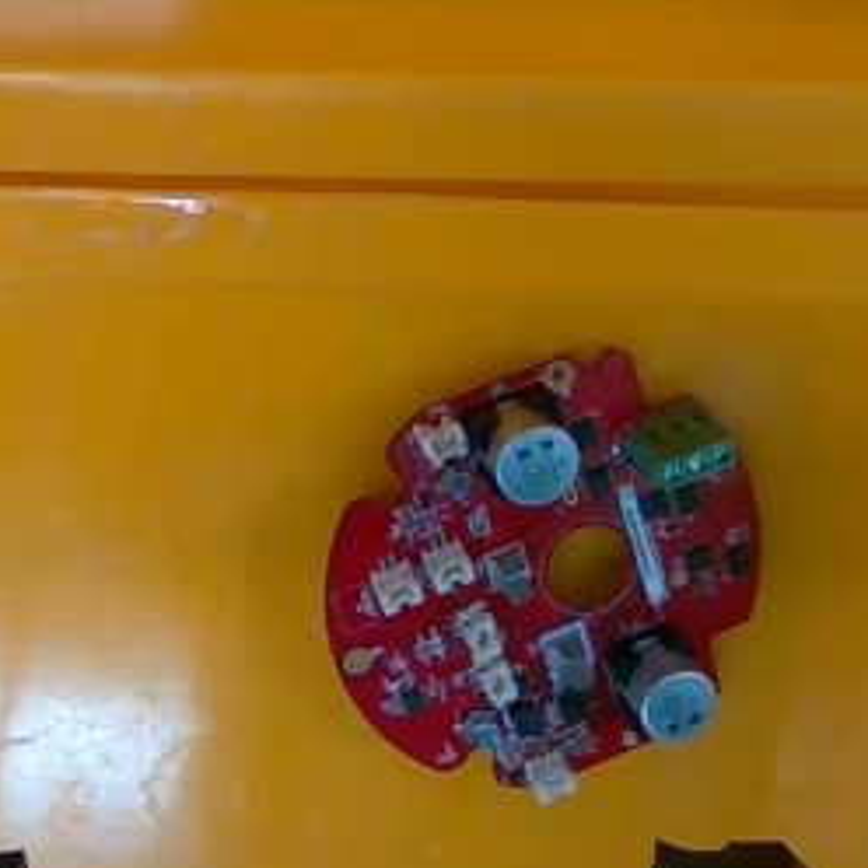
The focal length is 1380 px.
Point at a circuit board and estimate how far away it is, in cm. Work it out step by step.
Pixel: (453, 614)
Edges: (341, 669), (750, 486)
Span in the image = √((750 − 341)² + (669 − 486)²) = 448 px
Physical span ≈ 9.0 cm
Depth = focal length × physical span / span in the image = 1380 × 9.0 / 448 = 27.7 cm
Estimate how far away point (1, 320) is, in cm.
26.3
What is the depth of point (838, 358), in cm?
27.4
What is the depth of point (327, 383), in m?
0.27
